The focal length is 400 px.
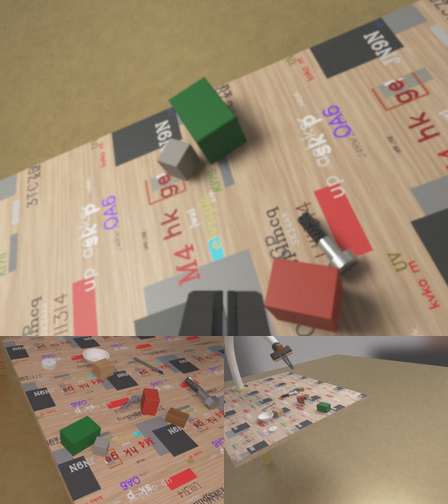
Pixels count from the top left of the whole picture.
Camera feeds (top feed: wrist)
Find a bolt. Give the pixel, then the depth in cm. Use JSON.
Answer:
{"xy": [328, 246], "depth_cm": 30.0}

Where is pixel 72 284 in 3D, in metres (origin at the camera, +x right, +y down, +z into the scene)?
(-0.141, 0.109, 0.372)

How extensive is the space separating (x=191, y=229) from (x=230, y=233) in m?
0.038

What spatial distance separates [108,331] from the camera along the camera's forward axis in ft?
1.104

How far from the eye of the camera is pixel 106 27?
80.10 inches

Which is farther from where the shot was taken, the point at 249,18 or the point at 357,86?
the point at 249,18

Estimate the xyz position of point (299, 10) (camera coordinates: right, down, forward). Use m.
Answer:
(0.308, -0.641, 1.664)

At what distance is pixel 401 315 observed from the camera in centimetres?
27.7

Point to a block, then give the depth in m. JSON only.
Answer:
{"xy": [304, 294], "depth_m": 0.258}

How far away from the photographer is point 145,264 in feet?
1.178

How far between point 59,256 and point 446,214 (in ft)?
1.137

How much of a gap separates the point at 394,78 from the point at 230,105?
16.0 cm

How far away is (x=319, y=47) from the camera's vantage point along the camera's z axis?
0.430 metres

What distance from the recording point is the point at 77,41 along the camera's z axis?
6.727 ft

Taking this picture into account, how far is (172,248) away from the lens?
0.359 metres

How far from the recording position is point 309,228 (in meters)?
0.312

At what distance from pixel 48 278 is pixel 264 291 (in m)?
0.213
